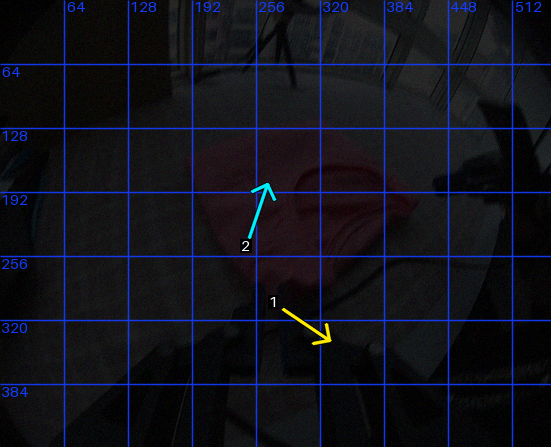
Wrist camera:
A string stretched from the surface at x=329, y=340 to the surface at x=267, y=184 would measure 0.198 m.
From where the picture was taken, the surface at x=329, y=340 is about 0.074 m away.
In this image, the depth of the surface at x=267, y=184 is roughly 0.243 m.
